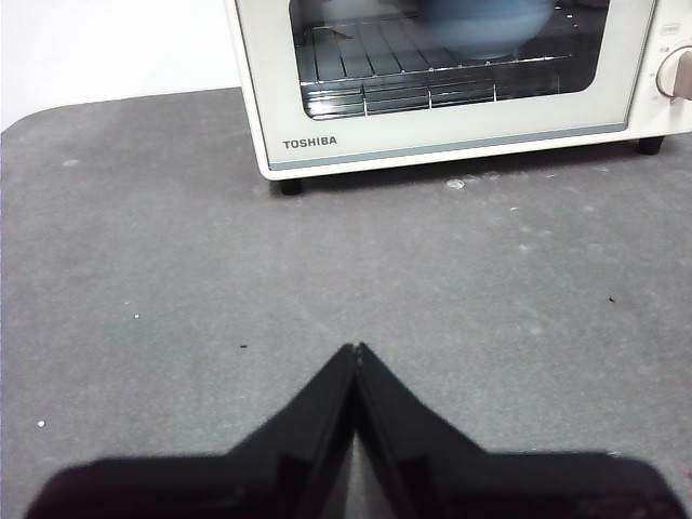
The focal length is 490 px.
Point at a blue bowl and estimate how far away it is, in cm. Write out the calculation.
Pixel: (483, 29)
Endpoints: (428, 29), (541, 29)
Size in pixels = 541 - 428 = 113 px
True size ≈ 8.3 cm
Distance from the camera = focal length · true size / size in pixels = 490 · 8.3 / 113 = 36.0 cm
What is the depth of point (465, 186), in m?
0.415
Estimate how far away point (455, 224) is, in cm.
37.1
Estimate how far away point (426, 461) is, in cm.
5.7
